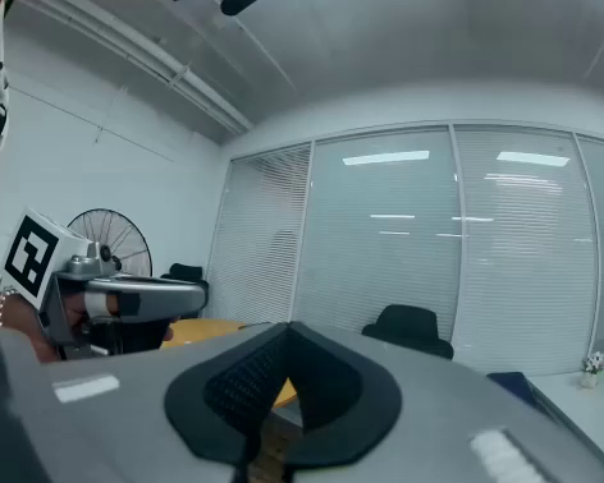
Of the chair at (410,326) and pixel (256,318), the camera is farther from pixel (256,318).
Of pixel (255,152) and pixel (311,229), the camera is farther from pixel (255,152).
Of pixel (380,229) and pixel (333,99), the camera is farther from pixel (333,99).
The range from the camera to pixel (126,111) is 119 centimetres.
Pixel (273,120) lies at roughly 180 centimetres from the camera.
